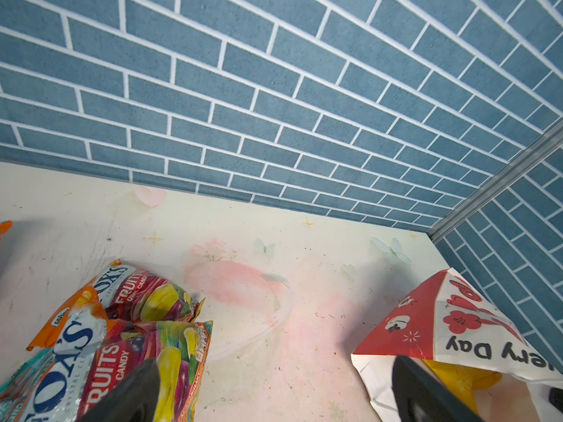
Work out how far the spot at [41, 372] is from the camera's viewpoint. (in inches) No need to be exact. 8 inches.
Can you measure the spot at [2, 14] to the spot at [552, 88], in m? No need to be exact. Roughly 0.89 metres in a straight line.
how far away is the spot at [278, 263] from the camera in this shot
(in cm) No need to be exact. The camera is 44 centimetres from the spot at [278, 263].
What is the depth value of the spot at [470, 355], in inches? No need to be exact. I'd say 10 inches.
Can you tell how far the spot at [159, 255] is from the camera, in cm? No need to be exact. Approximately 35 centimetres.
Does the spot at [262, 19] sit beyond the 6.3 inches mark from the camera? Yes
